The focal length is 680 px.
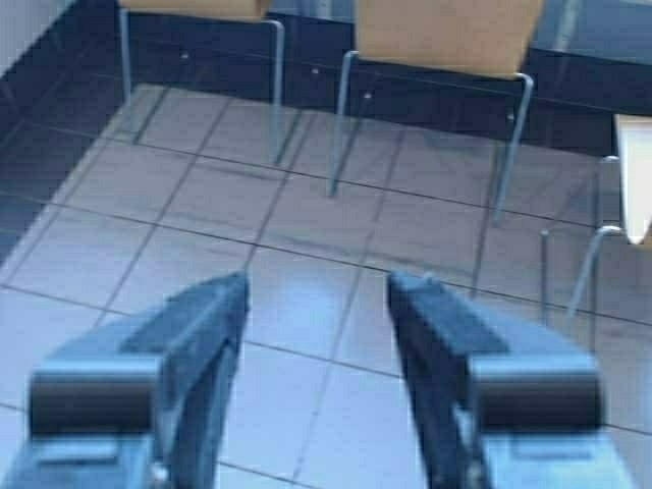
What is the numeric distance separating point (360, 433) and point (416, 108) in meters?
0.997

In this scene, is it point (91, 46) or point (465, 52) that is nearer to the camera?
point (465, 52)

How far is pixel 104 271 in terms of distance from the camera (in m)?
1.657

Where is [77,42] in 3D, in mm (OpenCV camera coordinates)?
(-772, -686, 2094)

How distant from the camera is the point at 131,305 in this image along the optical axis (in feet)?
5.260

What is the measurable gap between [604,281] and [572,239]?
0.145 m

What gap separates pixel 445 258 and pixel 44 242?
1007 millimetres

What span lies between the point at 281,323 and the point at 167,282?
303 mm

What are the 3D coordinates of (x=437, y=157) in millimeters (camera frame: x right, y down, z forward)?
(303, -291, 1856)

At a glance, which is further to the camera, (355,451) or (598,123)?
(598,123)

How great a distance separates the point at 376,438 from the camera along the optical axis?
140.7 centimetres

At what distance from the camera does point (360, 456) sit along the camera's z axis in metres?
1.383

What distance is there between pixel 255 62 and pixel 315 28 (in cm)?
21.4

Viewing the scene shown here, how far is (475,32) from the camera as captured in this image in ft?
4.416

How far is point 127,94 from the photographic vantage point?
1.881 meters

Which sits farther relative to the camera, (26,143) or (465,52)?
(26,143)

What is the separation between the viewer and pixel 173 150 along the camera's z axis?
1.886m

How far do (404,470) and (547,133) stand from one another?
1.060 m

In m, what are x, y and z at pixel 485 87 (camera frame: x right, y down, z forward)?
(0.468, -0.522, 2.000)

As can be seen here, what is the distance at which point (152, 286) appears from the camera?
5.345 ft

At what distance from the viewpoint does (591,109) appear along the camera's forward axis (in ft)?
6.440
